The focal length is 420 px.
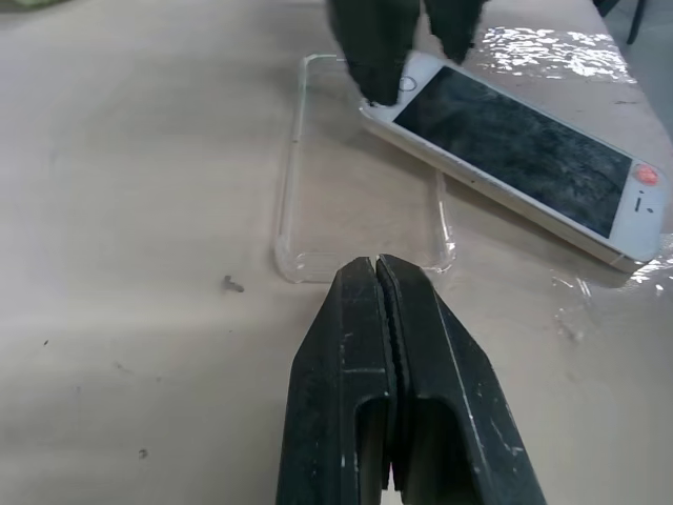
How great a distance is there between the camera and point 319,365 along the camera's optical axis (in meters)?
0.06

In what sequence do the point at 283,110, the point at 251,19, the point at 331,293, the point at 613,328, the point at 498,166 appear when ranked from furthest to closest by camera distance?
the point at 251,19
the point at 283,110
the point at 498,166
the point at 613,328
the point at 331,293

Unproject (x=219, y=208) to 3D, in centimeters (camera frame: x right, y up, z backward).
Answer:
(-4.3, 1.6, -15.4)

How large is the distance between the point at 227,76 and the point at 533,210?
149 millimetres

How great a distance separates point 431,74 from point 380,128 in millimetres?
39

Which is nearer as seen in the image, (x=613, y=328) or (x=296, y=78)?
(x=613, y=328)

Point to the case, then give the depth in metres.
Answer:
(358,211), 0.154 metres

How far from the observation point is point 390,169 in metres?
0.17

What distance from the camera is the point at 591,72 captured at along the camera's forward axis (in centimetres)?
21.3

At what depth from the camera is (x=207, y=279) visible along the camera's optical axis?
13.7cm

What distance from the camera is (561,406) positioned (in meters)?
0.12

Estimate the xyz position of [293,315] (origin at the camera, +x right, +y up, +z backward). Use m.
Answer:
(-0.013, -0.019, -0.130)

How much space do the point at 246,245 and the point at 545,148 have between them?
12.2cm

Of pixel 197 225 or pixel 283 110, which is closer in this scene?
pixel 197 225

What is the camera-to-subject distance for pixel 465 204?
0.519 ft

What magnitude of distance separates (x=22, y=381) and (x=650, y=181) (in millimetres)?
226

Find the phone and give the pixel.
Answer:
(525, 146)

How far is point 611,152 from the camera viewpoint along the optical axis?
16.7 cm

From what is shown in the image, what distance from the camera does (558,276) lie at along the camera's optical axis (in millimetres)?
142
